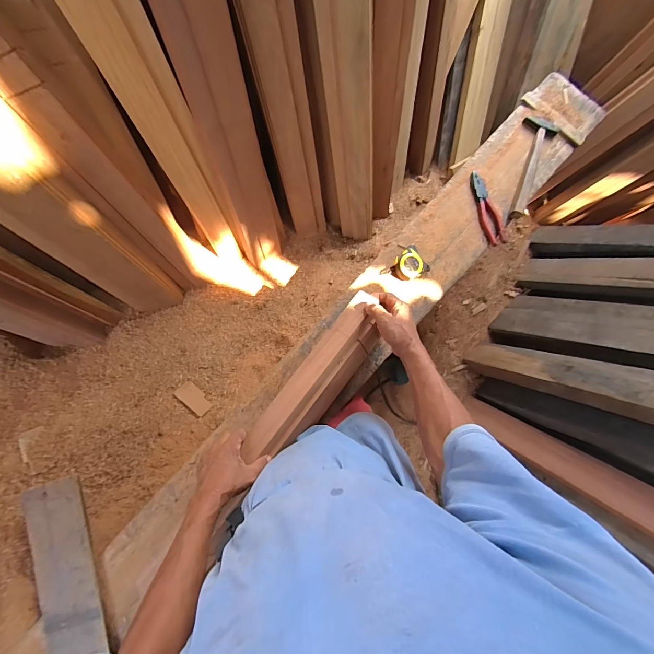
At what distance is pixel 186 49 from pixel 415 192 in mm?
935

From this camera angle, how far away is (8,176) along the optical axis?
0.52 meters

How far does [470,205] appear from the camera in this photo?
0.80m

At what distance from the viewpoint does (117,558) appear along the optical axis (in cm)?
66.4

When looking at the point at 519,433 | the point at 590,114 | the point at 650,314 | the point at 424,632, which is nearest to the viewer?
the point at 424,632

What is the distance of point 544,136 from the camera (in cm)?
80.3

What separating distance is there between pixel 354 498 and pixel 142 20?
725 mm

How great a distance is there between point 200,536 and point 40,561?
1.538ft

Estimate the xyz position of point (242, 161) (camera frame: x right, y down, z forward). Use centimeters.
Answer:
(-18.3, -35.8, 70.1)

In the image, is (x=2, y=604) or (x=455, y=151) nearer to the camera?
(x=2, y=604)

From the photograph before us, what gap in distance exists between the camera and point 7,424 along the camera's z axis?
767 millimetres

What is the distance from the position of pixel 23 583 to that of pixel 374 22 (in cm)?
133.4

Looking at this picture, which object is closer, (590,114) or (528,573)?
(528,573)

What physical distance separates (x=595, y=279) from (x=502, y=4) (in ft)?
2.92

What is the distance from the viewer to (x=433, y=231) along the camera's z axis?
0.79m

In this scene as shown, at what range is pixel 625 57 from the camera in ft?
3.29

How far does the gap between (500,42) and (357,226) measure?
722 mm

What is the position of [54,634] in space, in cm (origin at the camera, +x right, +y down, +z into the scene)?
(-52.8, 59.4, 62.7)

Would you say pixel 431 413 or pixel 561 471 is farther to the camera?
pixel 561 471

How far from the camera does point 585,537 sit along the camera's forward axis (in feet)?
0.72

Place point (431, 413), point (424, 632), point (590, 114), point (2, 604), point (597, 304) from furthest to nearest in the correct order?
1. point (597, 304)
2. point (590, 114)
3. point (2, 604)
4. point (431, 413)
5. point (424, 632)

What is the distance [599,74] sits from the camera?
42.21 inches

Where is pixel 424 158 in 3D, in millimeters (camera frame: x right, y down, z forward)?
(369, -637, 1224)
